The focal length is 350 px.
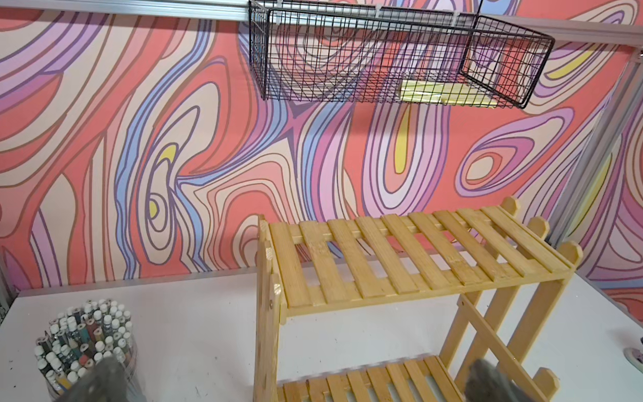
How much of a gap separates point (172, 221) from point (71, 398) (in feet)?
1.92

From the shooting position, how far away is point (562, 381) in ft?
1.94

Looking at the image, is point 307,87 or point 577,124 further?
point 577,124

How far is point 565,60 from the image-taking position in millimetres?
707

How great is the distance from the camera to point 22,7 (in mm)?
399

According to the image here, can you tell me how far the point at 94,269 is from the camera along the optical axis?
0.61 m

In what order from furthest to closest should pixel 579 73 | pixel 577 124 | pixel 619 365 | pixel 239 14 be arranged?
pixel 577 124
pixel 579 73
pixel 619 365
pixel 239 14

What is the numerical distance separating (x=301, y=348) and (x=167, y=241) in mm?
305

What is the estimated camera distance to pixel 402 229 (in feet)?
1.20

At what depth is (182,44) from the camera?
0.48 meters

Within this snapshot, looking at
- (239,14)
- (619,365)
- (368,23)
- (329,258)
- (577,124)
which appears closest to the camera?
(329,258)

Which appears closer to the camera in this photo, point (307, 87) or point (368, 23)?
point (368, 23)

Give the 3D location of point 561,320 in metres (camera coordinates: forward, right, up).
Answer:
(0.700, 0.440, -0.205)

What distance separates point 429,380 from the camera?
0.55 m

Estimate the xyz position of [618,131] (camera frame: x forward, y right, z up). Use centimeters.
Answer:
(78.8, 62.3, 14.0)

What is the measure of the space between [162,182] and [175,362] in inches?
10.69

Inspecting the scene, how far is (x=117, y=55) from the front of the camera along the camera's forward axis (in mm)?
461

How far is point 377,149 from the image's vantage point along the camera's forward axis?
2.243ft

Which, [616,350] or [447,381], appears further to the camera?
[616,350]

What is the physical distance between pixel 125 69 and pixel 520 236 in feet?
1.79

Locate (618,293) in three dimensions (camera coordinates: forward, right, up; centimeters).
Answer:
(82.7, 63.8, -18.5)

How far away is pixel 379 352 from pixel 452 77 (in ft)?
1.53

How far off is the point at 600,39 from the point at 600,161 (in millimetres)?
271
